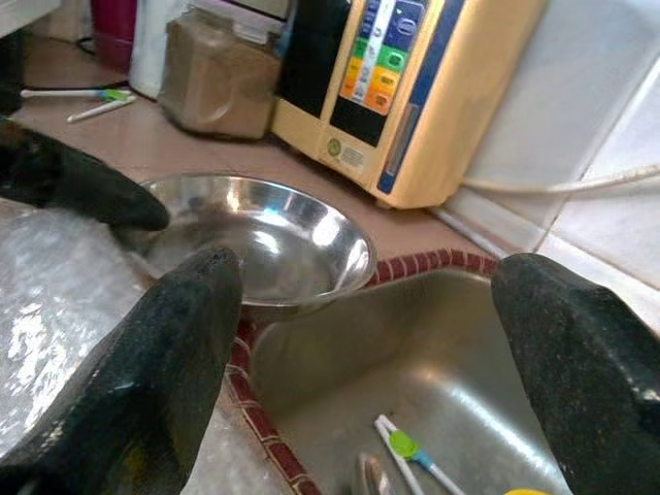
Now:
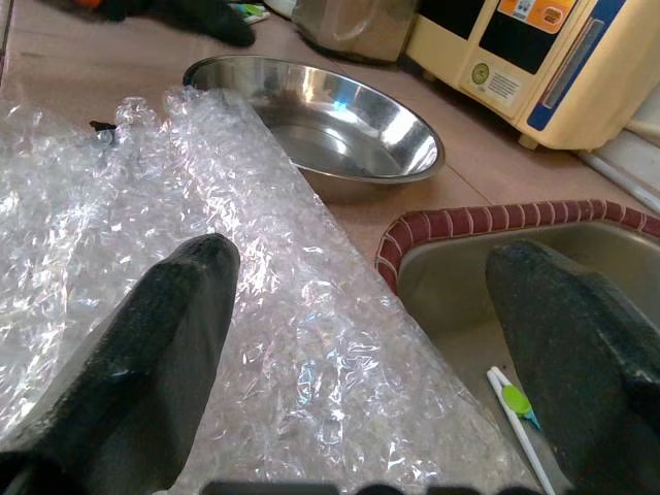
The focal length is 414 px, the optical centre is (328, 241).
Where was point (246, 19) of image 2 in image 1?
[110, 104]
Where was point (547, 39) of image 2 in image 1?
[380, 119]
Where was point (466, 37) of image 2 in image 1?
[318, 117]
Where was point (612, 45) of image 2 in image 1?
[428, 124]
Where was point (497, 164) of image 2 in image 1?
hidden
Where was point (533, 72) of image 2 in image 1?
[375, 146]
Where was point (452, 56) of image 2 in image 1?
[309, 132]
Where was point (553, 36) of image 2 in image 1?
[384, 117]
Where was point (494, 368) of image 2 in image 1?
[381, 417]
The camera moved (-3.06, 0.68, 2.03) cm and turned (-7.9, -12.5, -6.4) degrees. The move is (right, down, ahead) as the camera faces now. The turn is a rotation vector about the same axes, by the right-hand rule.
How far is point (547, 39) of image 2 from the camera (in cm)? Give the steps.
Same point in image 1: (380, 119)
Lens distortion: small
Corrected for the turn = (380, 119) rotated by (7.9, 12.5, 6.4) degrees = (500, 57)
Parallax in x = 500 − 547 = -47 px
Pixels from centre = 500 − 328 = 172 px
Depth = (focal length × move right − pixels from centre × move ahead) ÷ parallax = (414 × (-3.06) − 172 × 2.03) ÷ (-47) = (-1266.84 − 349.16) ÷ (-47) = -1616 ÷ (-47) = 34.4 cm
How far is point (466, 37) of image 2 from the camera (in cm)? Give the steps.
Same point in image 1: (318, 117)
Lens distortion: small
Corrected for the turn = (318, 117) rotated by (7.9, 12.5, 6.4) degrees = (430, 53)
Parallax in x = 430 − 466 = -36 px
Pixels from centre = 430 − 328 = 102 px
Depth = (focal length × move right − pixels from centre × move ahead) ÷ parallax = (414 × (-3.06) − 102 × 2.03) ÷ (-36) = (-1266.84 − 207.06) ÷ (-36) = -1473.9 ÷ (-36) = 40.9 cm
